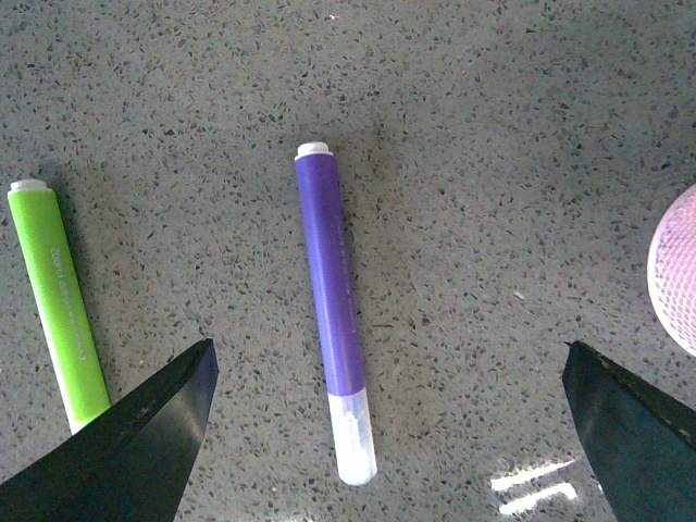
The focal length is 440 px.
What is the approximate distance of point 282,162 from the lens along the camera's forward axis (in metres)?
0.174

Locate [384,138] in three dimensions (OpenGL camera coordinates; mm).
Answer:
(14, 51, -172)

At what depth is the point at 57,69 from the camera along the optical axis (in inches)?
6.97

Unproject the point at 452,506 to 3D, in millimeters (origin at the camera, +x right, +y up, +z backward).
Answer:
(42, -97, -174)

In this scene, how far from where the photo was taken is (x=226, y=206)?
175 millimetres

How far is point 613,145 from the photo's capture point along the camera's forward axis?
0.168 meters

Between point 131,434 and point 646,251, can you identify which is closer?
point 131,434

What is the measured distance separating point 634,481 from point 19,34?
0.828 ft

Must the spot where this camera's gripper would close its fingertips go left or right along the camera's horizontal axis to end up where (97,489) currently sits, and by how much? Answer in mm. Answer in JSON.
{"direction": "left", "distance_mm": 44}

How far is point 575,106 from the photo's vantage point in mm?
169

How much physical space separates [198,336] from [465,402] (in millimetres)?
112

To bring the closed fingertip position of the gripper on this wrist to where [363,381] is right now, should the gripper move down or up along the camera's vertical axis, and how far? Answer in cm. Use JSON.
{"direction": "down", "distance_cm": 2.3}

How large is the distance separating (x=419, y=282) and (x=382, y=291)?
15 millimetres

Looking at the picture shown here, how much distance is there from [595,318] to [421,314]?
6.9 cm

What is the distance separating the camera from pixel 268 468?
0.579 ft

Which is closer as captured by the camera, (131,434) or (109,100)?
(131,434)

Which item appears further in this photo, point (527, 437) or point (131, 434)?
point (527, 437)

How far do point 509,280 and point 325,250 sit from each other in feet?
0.241

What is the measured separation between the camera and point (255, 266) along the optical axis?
17.5cm

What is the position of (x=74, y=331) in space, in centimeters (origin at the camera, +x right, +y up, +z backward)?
(-10.9, -2.5, -17.1)

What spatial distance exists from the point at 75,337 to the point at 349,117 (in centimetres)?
14.0

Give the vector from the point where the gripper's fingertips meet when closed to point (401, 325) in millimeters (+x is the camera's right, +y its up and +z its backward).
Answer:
(13, -2, -72)

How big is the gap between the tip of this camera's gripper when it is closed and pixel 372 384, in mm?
77

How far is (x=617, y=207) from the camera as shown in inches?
6.65

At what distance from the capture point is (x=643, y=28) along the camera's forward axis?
0.167m
